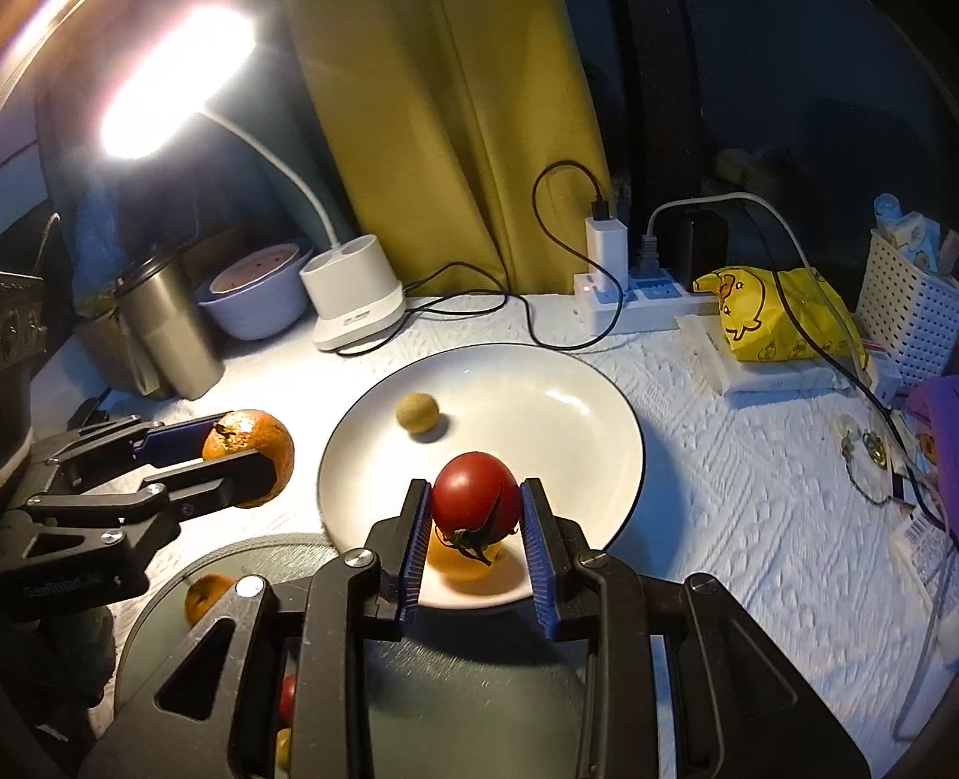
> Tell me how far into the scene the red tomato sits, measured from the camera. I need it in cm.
Roughly 10.9 cm
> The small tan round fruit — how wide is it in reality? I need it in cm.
Roughly 2.8 cm
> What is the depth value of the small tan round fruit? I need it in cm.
Roughly 22.7 cm
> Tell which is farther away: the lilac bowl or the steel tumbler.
The lilac bowl
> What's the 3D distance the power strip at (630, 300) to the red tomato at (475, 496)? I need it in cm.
Roughly 23.8 cm
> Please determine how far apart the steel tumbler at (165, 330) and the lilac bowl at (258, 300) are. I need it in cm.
Roughly 10.9 cm
